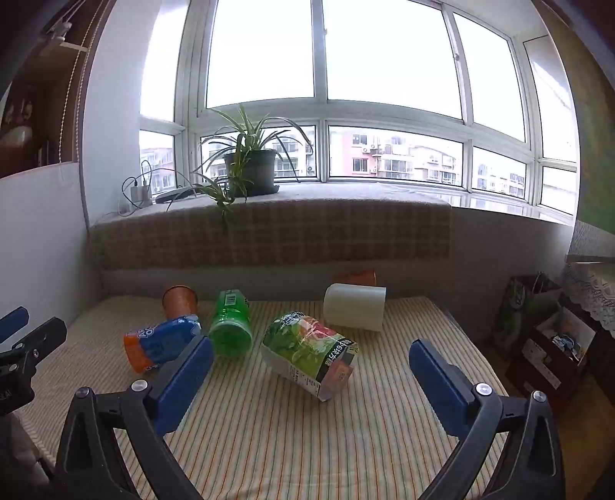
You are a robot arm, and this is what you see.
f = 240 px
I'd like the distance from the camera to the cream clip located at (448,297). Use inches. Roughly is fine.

I don't see a cream clip.

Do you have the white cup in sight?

yes

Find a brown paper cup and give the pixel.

(179,302)

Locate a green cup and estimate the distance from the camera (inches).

(230,323), 12 inches

